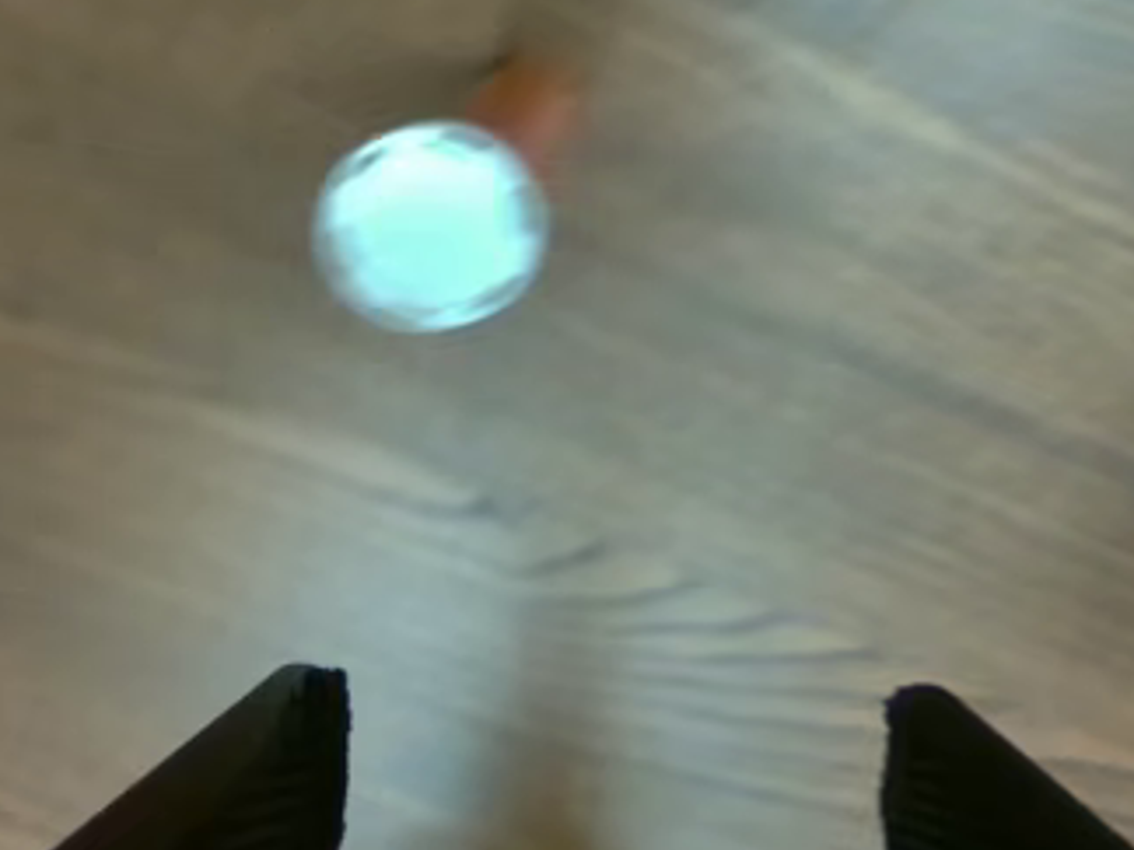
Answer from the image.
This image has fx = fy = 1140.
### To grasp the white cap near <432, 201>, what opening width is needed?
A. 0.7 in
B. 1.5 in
B

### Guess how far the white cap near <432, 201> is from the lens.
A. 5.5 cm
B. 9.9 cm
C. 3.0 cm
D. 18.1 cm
D

